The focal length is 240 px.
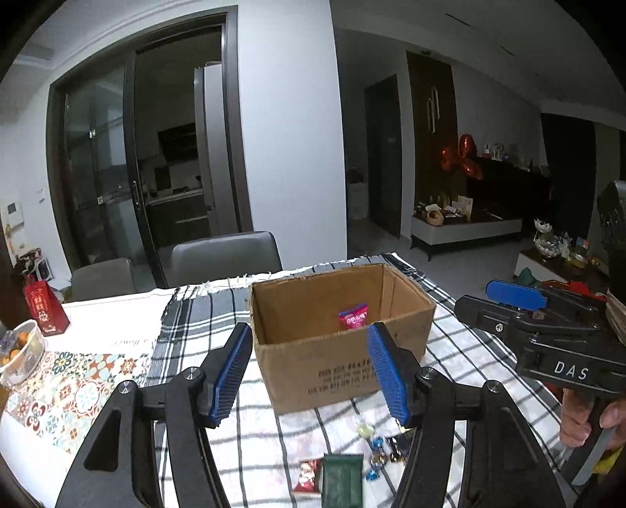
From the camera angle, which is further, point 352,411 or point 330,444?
point 352,411

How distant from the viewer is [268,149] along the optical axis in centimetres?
123.8

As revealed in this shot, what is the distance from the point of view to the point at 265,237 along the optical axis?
2.490 ft

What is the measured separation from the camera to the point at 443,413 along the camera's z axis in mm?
57

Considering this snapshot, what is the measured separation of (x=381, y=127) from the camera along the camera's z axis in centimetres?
272.3

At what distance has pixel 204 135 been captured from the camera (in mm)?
1318

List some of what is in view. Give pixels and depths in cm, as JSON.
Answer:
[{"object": "black-and-white checked cloth", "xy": [195, 321], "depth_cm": 52.3}]

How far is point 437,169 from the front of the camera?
2231 millimetres

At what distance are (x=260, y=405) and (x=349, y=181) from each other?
3.61 meters

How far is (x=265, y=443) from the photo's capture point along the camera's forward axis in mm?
261

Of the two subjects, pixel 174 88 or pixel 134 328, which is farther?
pixel 174 88

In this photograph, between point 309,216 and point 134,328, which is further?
point 309,216

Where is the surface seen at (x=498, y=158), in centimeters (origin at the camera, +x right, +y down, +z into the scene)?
(251.3, -144.0, 223.7)

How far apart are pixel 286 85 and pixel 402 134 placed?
177.2 centimetres

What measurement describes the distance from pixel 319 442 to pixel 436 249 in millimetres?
2601

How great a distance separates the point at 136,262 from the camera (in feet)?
4.69

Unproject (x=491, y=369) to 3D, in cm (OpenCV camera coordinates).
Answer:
(33.1, 18.8, 31.4)

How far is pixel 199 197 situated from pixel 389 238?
262.4cm
